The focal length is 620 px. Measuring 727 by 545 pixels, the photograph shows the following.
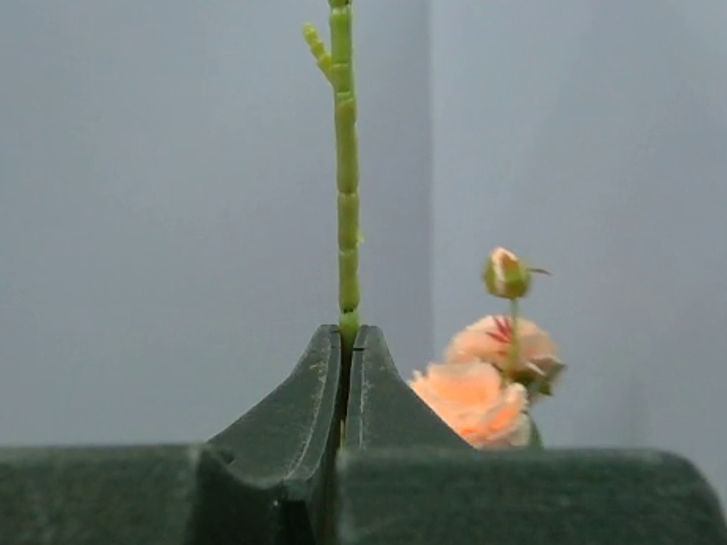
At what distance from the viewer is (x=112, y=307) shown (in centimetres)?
56.4

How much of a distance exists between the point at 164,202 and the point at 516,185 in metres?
0.319

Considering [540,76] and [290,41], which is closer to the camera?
[540,76]

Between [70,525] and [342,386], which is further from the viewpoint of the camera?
[342,386]

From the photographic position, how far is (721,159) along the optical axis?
0.393m

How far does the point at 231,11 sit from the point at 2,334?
0.356 metres

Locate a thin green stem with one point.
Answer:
[347,163]

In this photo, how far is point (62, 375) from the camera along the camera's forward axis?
1.834 feet

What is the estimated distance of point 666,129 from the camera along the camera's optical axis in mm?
424

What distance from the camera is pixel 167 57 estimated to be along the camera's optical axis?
1.848ft

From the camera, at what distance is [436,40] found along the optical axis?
2.025 feet

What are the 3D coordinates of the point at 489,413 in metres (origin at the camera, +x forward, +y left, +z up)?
(0.327, -0.067, -0.074)

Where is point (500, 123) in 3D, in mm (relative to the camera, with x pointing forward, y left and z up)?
(554, -124, 135)

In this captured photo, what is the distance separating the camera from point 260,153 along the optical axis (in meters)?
0.593

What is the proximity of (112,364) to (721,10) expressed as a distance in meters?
0.559

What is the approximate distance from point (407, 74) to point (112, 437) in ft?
1.483

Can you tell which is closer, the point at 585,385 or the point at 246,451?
the point at 246,451

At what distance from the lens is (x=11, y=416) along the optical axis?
0.557 meters
